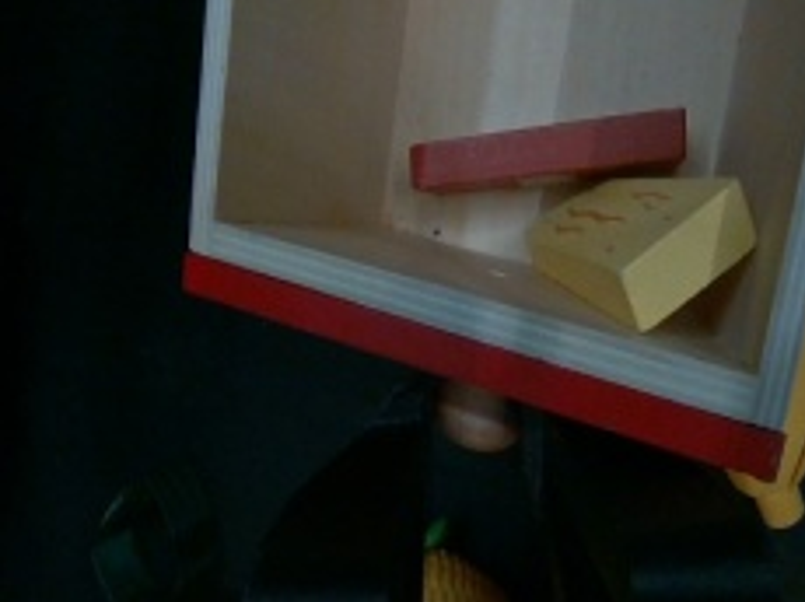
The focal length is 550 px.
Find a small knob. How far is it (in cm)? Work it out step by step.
Pixel: (474, 421)
Endpoints: (437, 410), (516, 426)
Apparent size = √((516 − 437)² + (426 − 410)²) = 81 px
Physical size ≈ 1.8 cm
Distance from the camera = focal length × physical size ÷ apparent size = 550 × 1.8 ÷ 81 = 12.2 cm
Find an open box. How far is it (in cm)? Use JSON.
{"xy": [484, 40], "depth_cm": 15.1}
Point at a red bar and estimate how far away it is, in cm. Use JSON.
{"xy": [551, 155], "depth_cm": 13.3}
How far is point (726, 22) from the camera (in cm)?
13.3
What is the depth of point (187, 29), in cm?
21.1
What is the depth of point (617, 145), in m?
0.129
